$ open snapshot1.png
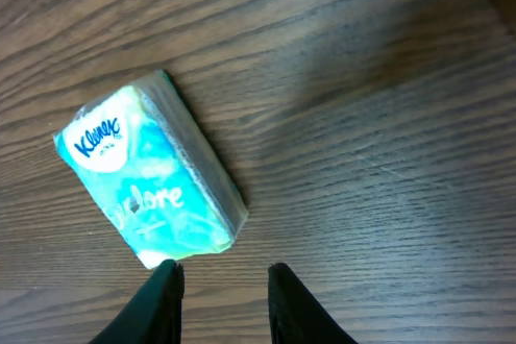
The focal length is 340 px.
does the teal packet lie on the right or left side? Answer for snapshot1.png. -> Left.
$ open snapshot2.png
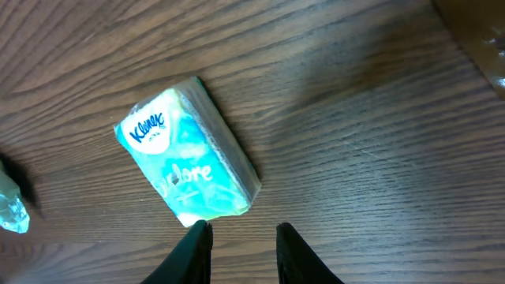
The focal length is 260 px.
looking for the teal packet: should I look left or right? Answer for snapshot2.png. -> Left.
